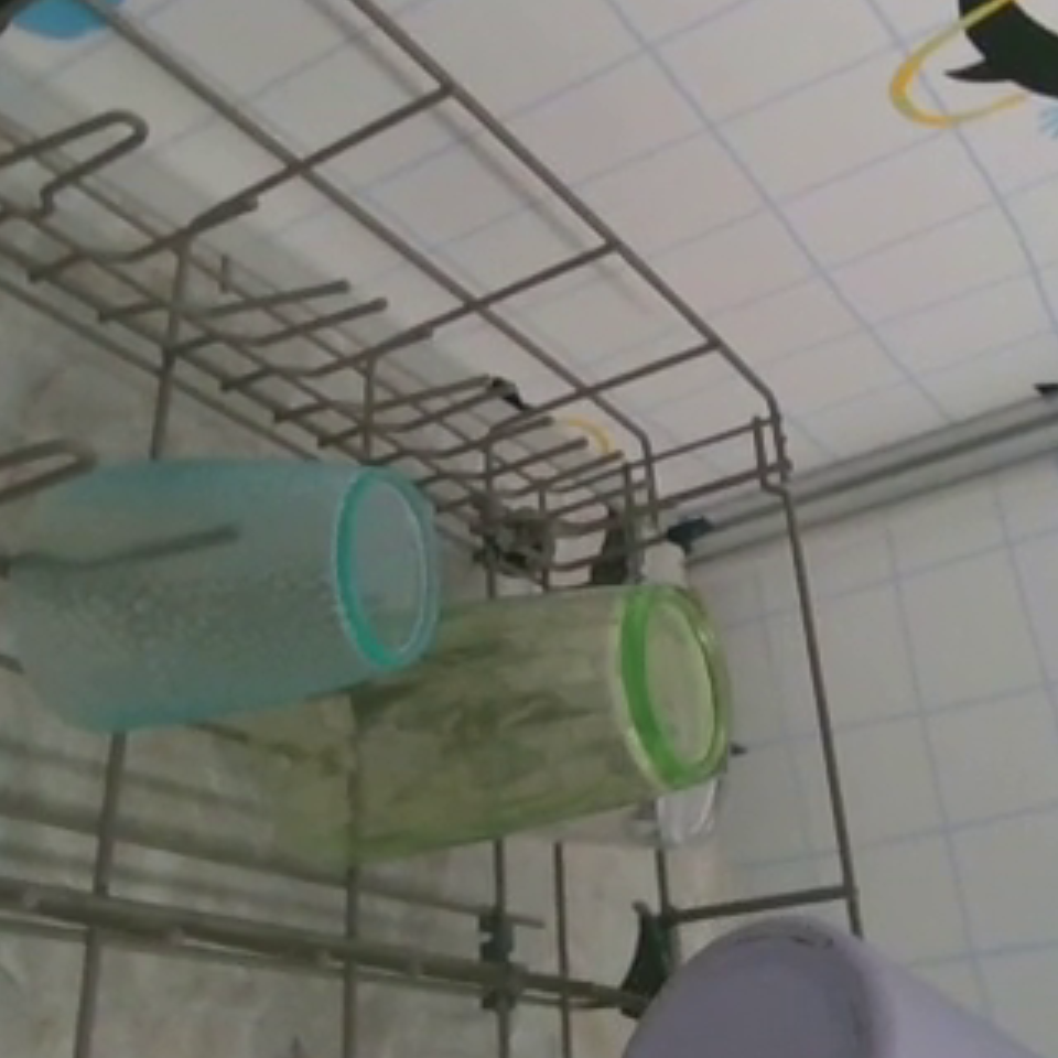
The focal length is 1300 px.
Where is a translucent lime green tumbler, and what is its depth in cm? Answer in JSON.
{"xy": [557, 709], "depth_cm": 37.4}
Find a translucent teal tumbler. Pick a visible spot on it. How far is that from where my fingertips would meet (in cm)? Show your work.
Where the fingertips would meet: at (530, 799), depth ≈ 9.6 cm
Translucent teal tumbler: at (219, 586), depth ≈ 33.1 cm
Ahead = object depth - fingertip depth = 33.1 - 9.6 = 23.5 cm
Right of the fingertips ≈ -7.6 cm
Down from the fingertips ≈ 2.7 cm
Distance = sqrt(ahead^2 + right^2 + down^2) = sqrt(23.5^2 + (-7.6)^2 + 2.7^2) = 24.8 cm
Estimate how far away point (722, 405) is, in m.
0.818
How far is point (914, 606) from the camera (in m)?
0.857
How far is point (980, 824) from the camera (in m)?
0.783
